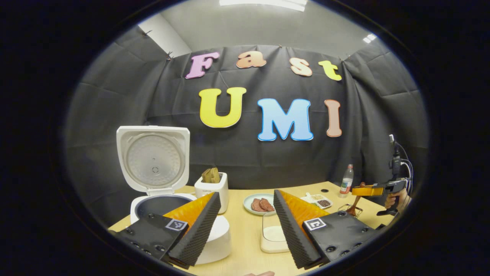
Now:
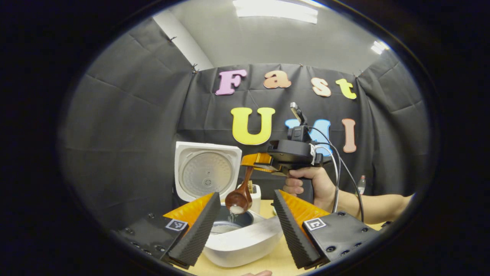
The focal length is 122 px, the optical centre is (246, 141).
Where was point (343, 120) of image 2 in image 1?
[325, 101]
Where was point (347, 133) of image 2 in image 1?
[330, 115]
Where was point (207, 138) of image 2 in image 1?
[175, 124]
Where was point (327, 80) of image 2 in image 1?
[308, 61]
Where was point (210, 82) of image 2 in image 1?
[182, 67]
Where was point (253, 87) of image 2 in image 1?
[225, 68]
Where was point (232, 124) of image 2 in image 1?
[200, 106]
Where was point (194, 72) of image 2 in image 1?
[168, 59]
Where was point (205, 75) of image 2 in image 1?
[178, 61]
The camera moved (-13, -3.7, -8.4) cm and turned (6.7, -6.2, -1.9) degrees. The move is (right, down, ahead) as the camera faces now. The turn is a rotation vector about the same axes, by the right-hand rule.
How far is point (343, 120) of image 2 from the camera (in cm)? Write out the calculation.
Same point in image 1: (325, 101)
Lens distortion: too large to triangulate
Depth: about 80.8 cm
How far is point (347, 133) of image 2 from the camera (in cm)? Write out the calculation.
Same point in image 1: (330, 115)
Lens distortion: too large to triangulate
Depth: about 77.4 cm
